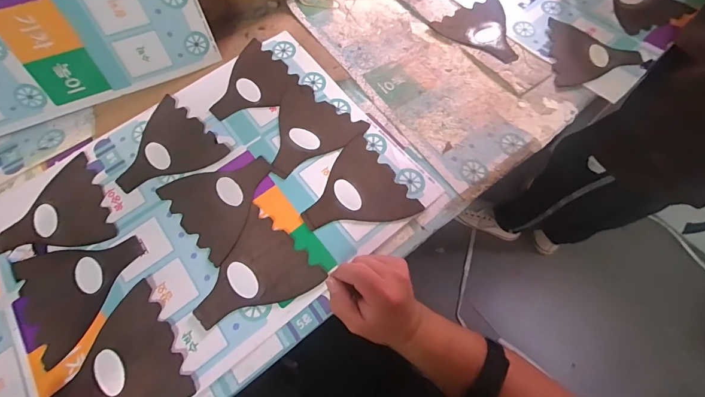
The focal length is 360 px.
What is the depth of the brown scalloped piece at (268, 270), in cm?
44.6
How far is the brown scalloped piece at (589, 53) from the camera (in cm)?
60.4
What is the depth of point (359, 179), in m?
0.489
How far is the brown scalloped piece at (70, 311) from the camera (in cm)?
45.4
